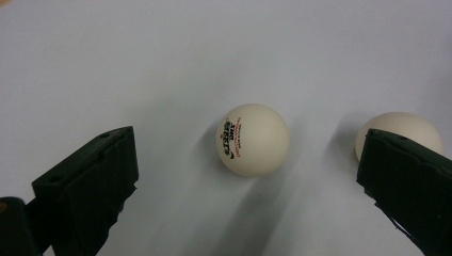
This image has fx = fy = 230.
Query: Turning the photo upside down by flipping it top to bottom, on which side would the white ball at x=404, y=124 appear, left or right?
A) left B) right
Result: B)
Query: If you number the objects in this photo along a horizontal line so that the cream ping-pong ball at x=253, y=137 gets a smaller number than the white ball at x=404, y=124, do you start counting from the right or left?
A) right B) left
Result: B)
